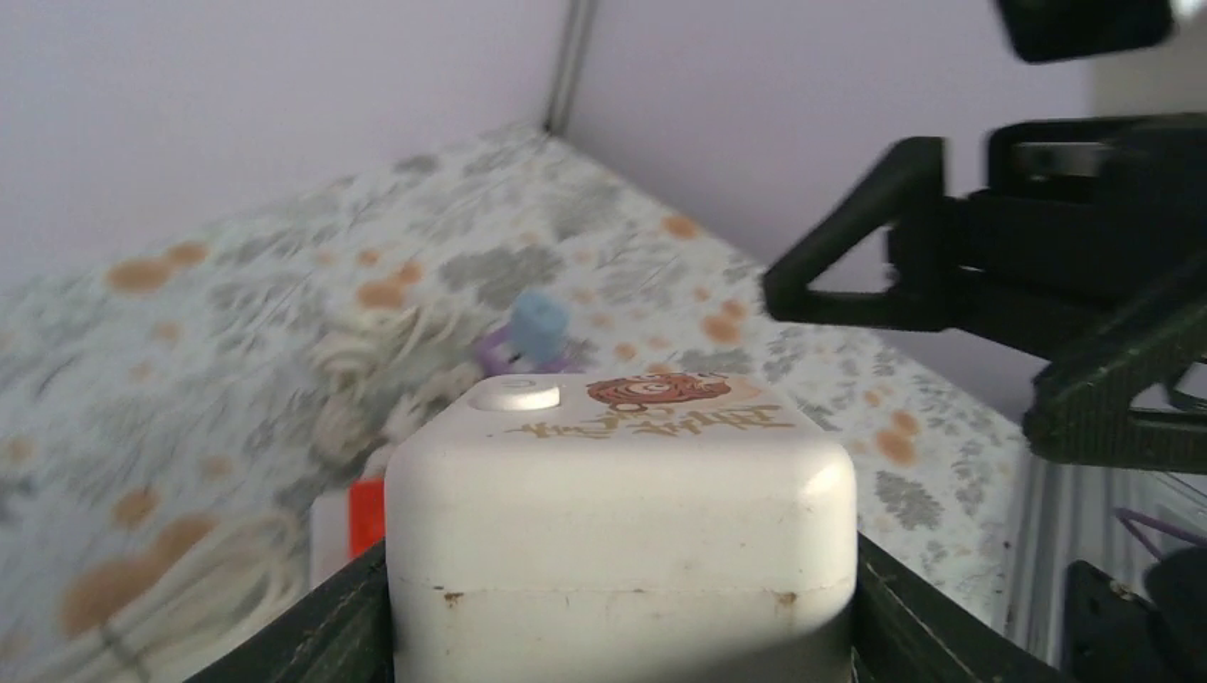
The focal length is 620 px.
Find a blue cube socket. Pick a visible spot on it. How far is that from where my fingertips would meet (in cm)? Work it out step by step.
Where the fingertips would meet: pixel (617, 562), depth ≈ 9.5 cm
Blue cube socket: pixel (538, 323), depth ≈ 45.8 cm
Forward = object depth - fingertip depth = 45.8 - 9.5 = 36.3 cm
Right of the fingertips ≈ -5.2 cm
Down from the fingertips ≈ -4.6 cm
Distance = √(forward² + right² + down²) = √(36.3² + (-5.2)² + (-4.6)²) = 37.0 cm
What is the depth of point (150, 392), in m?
0.414
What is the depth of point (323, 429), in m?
0.400
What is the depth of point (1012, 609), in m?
0.475
